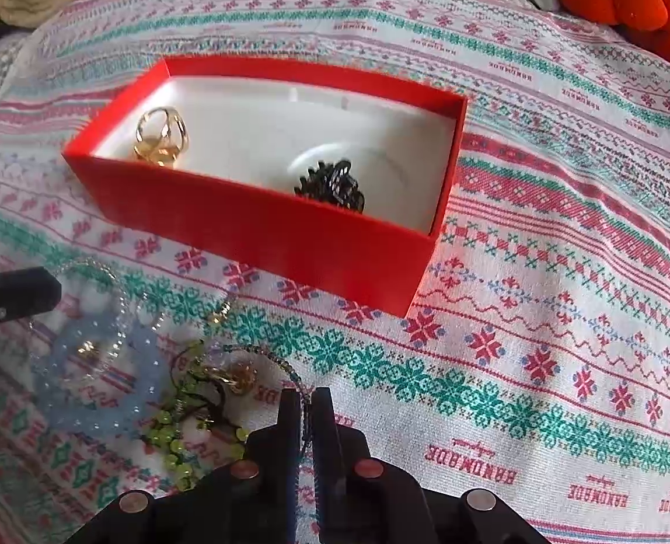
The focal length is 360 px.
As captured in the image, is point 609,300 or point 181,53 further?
point 181,53

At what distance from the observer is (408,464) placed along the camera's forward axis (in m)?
0.119

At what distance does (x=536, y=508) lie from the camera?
0.107 m

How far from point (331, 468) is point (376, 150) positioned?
129mm

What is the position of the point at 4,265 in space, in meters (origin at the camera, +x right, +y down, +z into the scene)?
(-0.203, -0.010, 0.153)

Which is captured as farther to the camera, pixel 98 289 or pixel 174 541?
pixel 98 289

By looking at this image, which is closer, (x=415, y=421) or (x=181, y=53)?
(x=415, y=421)

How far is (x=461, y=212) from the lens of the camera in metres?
0.183

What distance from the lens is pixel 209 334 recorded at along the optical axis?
148 mm

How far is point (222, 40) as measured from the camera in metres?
0.255

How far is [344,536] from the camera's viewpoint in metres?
0.061

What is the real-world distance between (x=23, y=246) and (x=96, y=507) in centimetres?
16.1

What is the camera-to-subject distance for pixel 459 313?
0.151 metres

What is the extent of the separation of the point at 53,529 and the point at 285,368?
13.3cm

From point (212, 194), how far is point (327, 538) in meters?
0.115

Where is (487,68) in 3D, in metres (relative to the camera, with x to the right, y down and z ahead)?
(0.135, -0.180, 0.259)

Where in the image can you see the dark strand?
[281, 363]

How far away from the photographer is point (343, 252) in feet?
0.416
